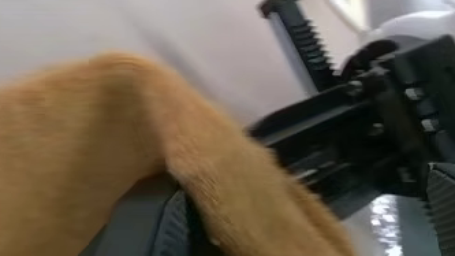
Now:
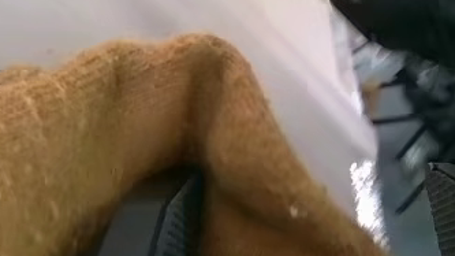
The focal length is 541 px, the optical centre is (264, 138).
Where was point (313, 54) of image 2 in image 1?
hidden
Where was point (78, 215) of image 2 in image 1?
on the gripper
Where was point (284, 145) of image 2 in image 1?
moved
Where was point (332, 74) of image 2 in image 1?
hidden
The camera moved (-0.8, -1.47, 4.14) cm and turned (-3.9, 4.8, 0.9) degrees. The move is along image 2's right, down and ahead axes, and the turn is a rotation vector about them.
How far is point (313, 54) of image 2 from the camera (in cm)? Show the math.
Match in image 1: hidden, so can't triangulate
Depth by eye ≈ 28.4 cm
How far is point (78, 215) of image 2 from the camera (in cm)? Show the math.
Match in image 1: it moves with the camera, so can't triangulate
Depth by eye ≈ 7.2 cm
